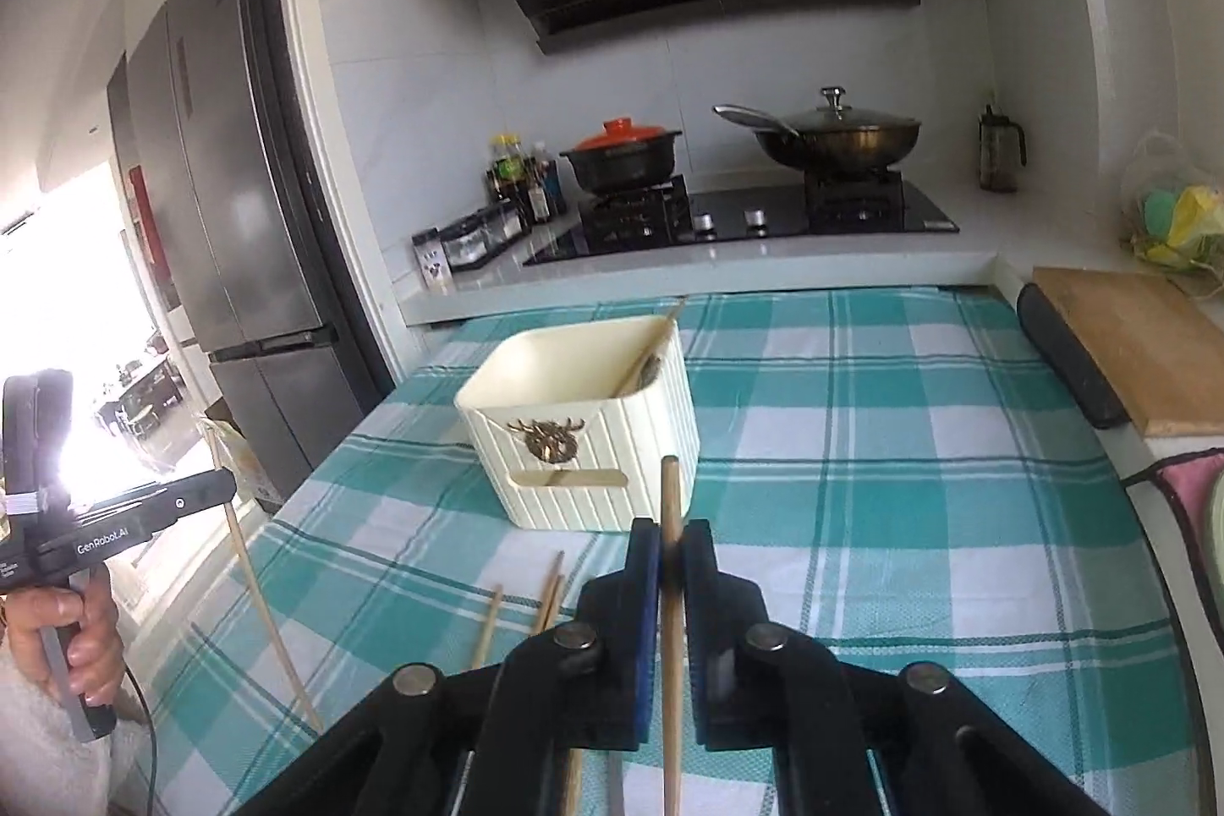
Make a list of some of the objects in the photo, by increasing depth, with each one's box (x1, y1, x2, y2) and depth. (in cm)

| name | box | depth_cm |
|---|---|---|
| cream plastic basket | [455, 316, 699, 531] | 34.7 |
| black pot | [713, 86, 920, 173] | 74.0 |
| black gas stove | [526, 170, 958, 265] | 81.8 |
| glass pitcher | [979, 104, 1028, 193] | 84.4 |
| black pot | [563, 119, 682, 196] | 90.9 |

